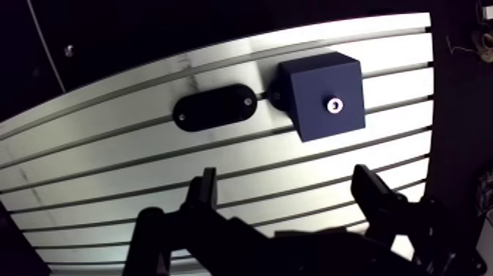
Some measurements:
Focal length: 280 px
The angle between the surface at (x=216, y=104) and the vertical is 84°.
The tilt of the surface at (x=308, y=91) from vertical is 88°.
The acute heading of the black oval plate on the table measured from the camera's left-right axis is 11°.
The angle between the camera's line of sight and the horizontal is 65°.
